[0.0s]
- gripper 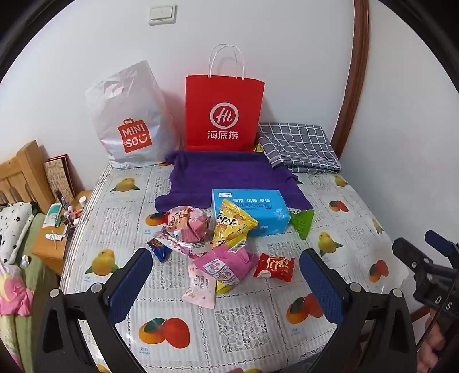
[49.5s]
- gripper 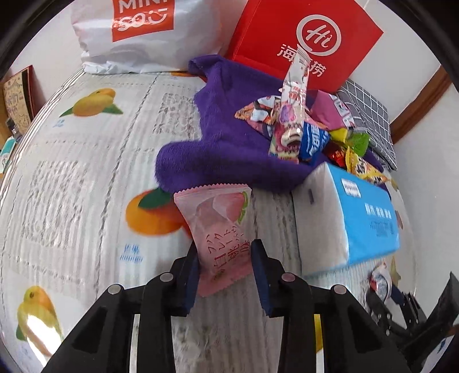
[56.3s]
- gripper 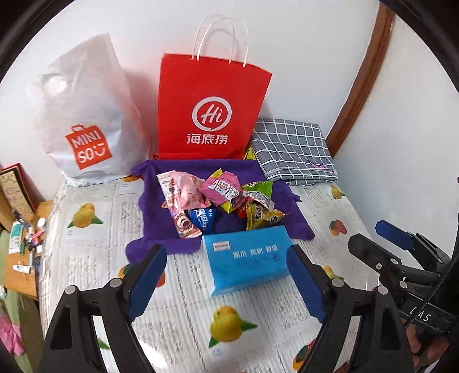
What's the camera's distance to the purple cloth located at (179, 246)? Maybe 0.274m.
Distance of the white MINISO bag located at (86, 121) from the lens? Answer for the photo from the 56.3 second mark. 0.213m.
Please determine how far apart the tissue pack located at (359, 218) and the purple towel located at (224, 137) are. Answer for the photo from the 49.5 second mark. It comes to 0.126m.
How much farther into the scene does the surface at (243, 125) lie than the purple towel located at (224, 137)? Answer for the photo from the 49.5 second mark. 0.065m, approximately.
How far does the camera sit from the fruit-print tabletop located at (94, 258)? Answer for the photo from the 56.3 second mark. The camera is 0.238m from the fruit-print tabletop located at (94, 258).
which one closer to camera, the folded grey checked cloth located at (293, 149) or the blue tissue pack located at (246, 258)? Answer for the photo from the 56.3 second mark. The blue tissue pack.
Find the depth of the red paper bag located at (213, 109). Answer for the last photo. The red paper bag located at (213, 109) sits about 0.327m away.
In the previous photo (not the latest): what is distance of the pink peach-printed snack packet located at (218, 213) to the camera I'd estimate 0.108m.
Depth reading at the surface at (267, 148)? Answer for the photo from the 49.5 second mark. It's 0.186m away.
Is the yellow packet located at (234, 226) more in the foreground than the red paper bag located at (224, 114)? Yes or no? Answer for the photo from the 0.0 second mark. yes
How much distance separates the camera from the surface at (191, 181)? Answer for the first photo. It's about 0.469m away.
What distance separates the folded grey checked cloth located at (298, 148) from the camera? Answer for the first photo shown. Around 0.589m.
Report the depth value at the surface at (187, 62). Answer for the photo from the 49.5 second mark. Close to 0.206m.
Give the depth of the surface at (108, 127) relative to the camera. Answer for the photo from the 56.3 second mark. Somewhere near 0.248m.
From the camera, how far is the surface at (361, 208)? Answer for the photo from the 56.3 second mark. I'd say 0.582m.
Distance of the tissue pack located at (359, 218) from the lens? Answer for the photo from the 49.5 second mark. Roughly 0.112m from the viewpoint.
